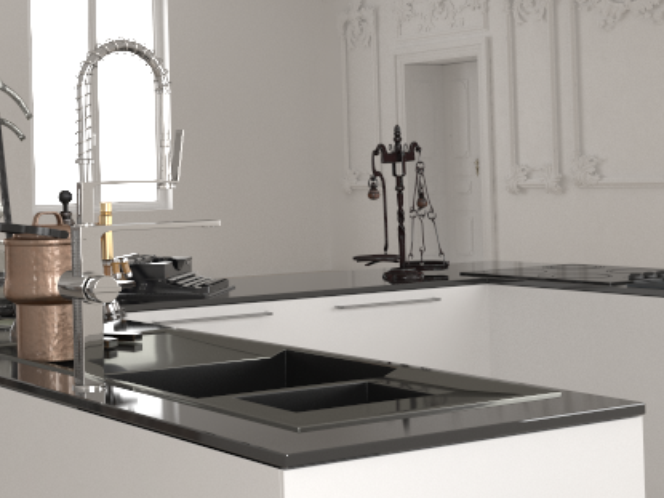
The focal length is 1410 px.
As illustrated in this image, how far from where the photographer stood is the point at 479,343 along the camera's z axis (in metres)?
4.50

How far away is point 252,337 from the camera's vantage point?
3994mm

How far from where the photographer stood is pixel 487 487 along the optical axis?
1968 mm

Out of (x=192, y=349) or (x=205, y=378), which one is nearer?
(x=205, y=378)

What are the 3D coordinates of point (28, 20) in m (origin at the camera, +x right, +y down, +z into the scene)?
(-3.33, -2.51, 15.20)

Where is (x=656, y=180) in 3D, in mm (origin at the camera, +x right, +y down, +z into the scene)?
(2950, -650, 13502)

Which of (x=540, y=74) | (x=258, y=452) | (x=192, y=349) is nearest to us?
(x=258, y=452)

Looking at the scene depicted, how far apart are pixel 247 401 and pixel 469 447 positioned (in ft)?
1.36

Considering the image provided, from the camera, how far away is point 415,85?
53.8ft

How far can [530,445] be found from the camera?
2.01m

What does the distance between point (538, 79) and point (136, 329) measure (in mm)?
11921

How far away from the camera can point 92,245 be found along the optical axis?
7.52ft

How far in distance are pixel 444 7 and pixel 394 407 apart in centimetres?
1394

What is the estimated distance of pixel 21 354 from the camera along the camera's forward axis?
2.64 meters

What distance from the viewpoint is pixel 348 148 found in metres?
17.2

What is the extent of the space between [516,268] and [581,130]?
9714 millimetres

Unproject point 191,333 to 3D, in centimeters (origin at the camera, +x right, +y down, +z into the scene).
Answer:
(-30, 18, 304)

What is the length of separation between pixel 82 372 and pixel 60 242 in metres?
0.38

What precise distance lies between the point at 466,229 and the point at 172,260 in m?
12.4

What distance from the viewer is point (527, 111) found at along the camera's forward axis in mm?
14817

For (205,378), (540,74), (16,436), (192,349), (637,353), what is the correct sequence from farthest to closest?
(540,74) → (637,353) → (192,349) → (205,378) → (16,436)

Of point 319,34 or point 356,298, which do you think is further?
point 319,34

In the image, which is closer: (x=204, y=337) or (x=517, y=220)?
(x=204, y=337)
